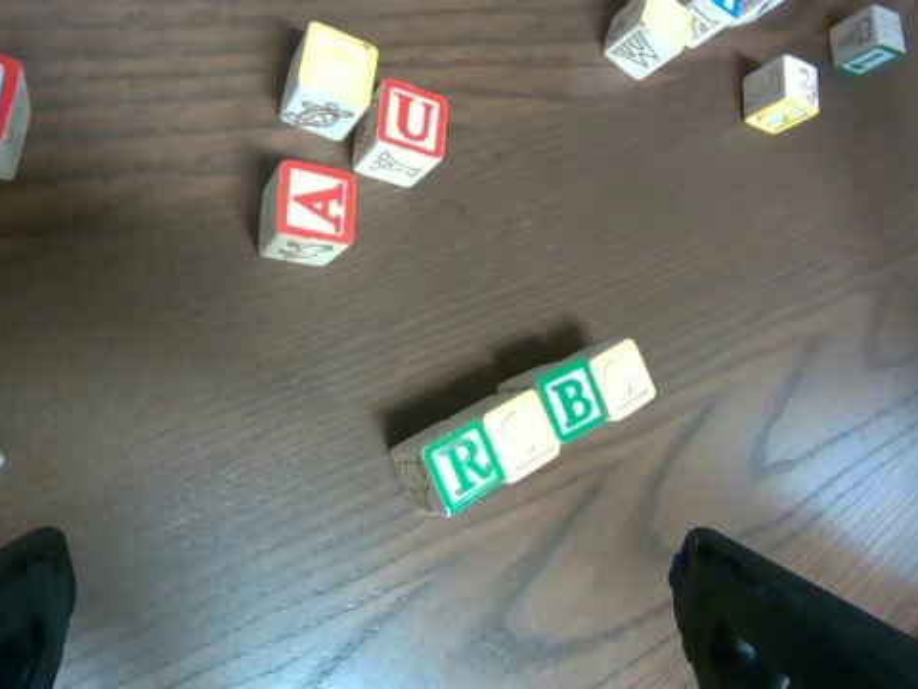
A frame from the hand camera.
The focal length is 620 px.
The yellow cube at column 781, row 85 lies to the gripper's right.
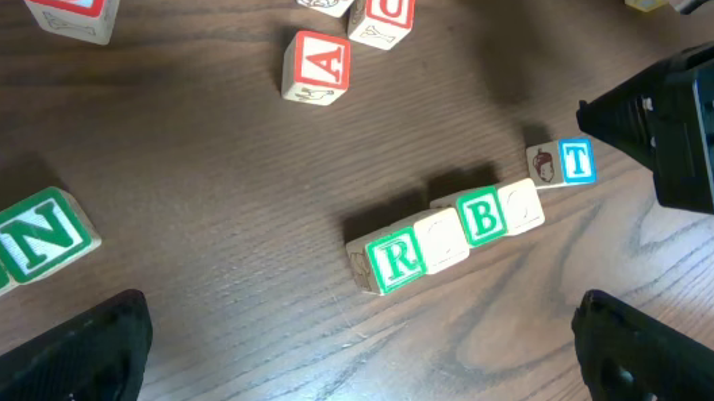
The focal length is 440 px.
The green-faced cube at column 41, row 234 lies to the gripper's left.
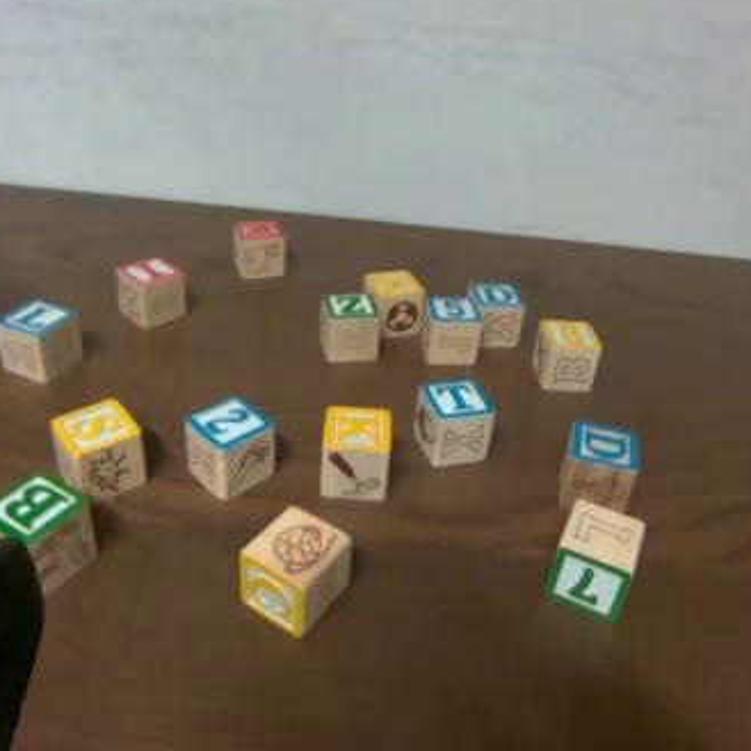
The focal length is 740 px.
The wooden block at column 297, row 555 lies to the gripper's left.
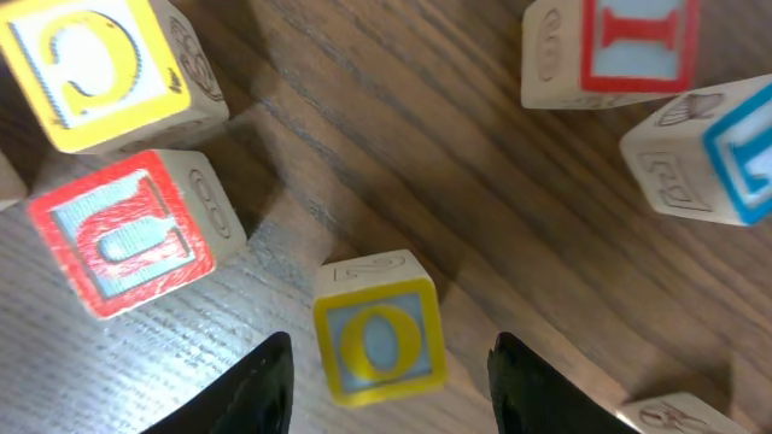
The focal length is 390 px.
The yellow cube at column 111, row 68 lies to the gripper's left.
